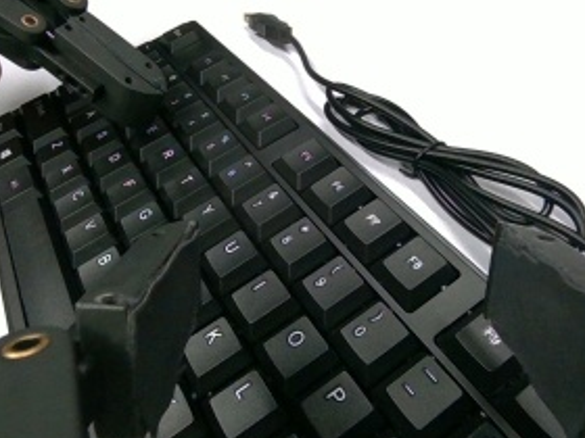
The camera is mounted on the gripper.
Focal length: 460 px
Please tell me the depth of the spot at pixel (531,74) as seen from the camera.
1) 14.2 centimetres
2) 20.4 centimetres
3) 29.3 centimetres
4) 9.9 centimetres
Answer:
2
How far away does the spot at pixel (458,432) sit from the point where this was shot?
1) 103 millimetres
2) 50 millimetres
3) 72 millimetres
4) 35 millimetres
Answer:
1
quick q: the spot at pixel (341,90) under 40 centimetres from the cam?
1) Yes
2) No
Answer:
1
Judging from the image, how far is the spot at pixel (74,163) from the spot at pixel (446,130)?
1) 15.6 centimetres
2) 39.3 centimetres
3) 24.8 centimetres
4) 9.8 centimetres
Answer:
1
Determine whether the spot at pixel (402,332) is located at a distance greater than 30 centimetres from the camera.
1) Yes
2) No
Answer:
2
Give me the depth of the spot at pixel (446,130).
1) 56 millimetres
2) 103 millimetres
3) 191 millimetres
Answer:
3
